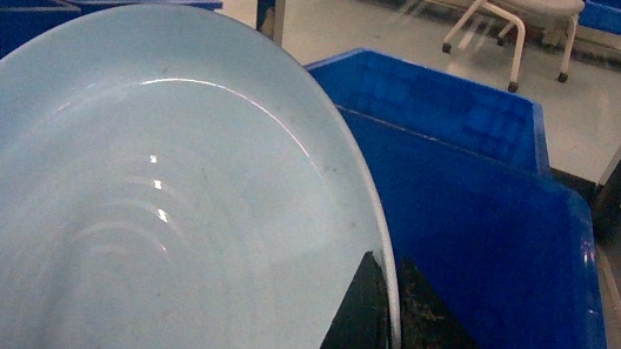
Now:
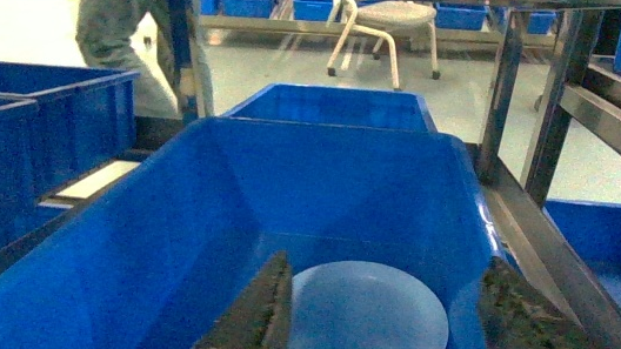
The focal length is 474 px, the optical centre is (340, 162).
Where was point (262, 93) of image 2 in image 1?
[345, 57]
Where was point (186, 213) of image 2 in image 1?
hidden
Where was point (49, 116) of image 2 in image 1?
hidden
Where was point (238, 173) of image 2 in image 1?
hidden
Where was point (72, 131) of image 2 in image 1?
hidden
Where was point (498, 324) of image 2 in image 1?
on the gripper
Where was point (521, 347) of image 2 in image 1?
on the gripper
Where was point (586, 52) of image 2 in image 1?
out of view
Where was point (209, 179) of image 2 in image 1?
hidden
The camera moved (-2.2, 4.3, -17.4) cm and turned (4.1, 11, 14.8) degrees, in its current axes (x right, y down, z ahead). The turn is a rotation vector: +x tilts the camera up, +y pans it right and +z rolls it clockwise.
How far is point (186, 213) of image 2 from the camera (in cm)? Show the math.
Match in image 1: hidden, so can't triangulate
Depth ≈ 54.5 cm
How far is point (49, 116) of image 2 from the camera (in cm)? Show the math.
Match in image 1: hidden, so can't triangulate
Depth ≈ 78.8 cm
